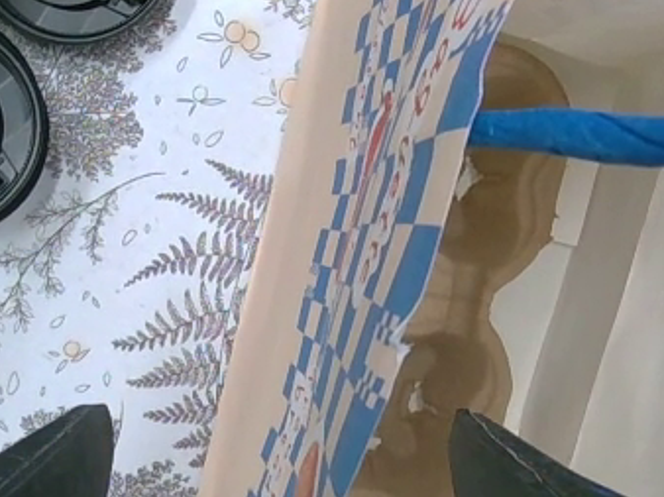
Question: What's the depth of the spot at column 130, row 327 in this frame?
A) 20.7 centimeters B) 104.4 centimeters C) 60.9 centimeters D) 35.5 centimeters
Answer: D

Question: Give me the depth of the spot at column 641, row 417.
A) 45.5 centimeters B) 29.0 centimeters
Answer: B

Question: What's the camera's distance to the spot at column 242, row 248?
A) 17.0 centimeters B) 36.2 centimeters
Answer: B

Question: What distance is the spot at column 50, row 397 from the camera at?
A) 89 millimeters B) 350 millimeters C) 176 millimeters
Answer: B

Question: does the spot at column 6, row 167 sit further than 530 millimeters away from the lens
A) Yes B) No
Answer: B

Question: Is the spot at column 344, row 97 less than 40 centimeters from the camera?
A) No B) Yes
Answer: B

